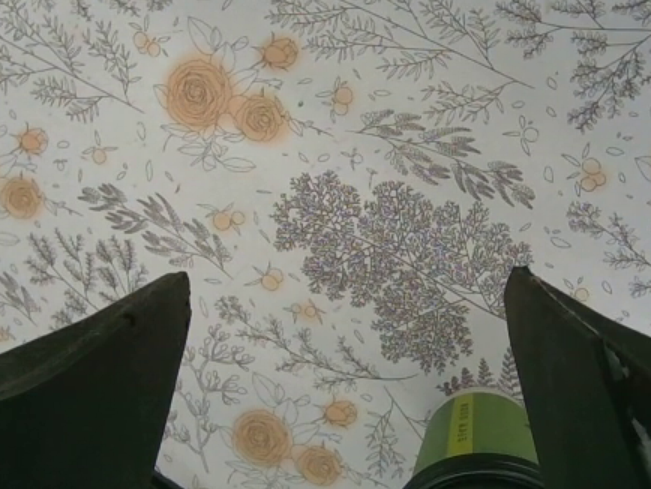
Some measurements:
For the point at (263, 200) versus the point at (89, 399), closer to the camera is the point at (89, 399).
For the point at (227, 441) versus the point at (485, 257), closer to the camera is the point at (485, 257).
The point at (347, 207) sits 34.6 centimeters from the camera.
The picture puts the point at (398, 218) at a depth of 34.1 centimeters.
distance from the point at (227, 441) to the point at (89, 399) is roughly 31.5 centimeters
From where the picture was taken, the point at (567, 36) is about 30.1 centimeters away.
